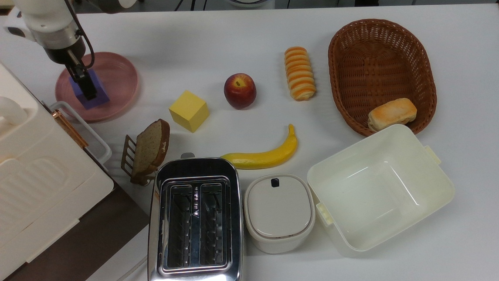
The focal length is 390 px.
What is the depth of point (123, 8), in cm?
70.3
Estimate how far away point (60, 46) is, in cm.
73.4
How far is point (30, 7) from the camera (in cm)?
64.3
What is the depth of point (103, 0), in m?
0.67
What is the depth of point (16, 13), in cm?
72.1
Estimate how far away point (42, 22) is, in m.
0.68
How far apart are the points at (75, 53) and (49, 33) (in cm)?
7.8
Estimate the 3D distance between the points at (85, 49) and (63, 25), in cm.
10.4
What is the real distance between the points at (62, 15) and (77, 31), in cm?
5.3
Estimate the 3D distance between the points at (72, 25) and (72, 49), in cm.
5.8
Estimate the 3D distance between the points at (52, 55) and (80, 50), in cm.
5.0
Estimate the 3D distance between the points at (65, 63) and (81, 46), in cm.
4.7
